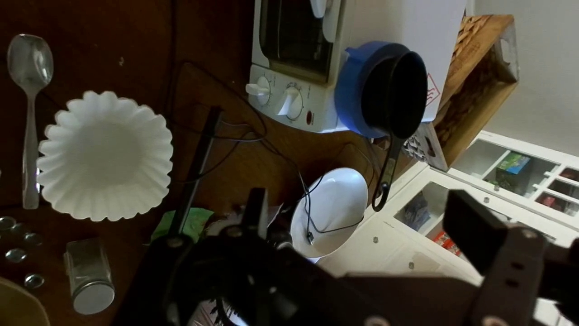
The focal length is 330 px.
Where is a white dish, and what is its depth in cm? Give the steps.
Pixel: (105, 165)
Endpoints: (103, 219), (106, 91)
Size in pixels = sqrt((106 - 103)**2 + (219 - 91)**2) = 128 px
Physical size ~ 15.5 cm
Depth = focal length * physical size / size in pixels = 330 * 15.5 / 128 = 40.0 cm
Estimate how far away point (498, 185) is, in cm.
207.1
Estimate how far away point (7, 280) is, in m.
0.41
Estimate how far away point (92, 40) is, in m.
0.39
